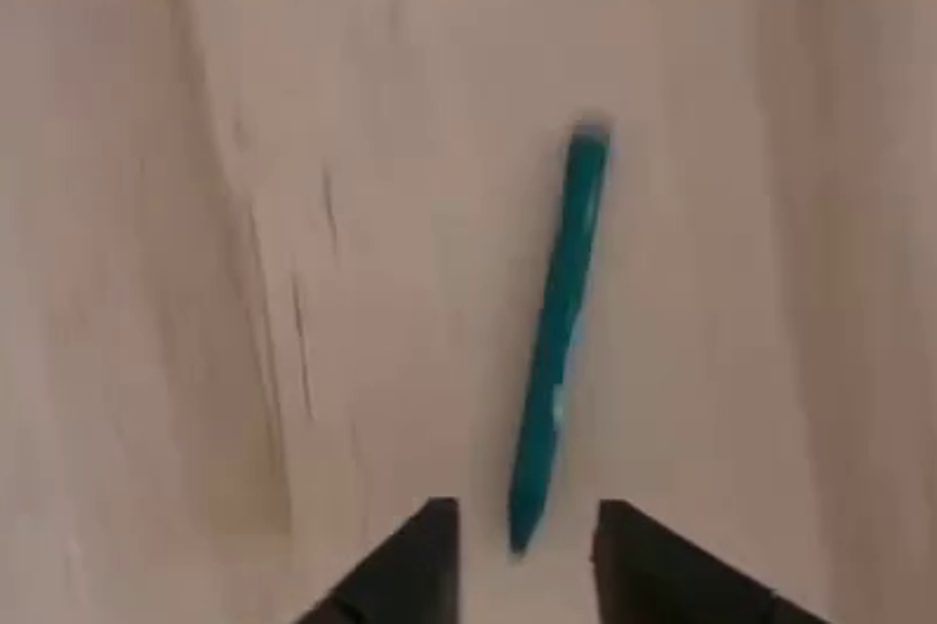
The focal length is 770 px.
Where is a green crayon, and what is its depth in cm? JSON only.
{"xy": [554, 340], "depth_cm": 16.0}
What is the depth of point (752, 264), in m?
0.160
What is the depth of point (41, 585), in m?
0.164
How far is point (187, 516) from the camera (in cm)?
16.3
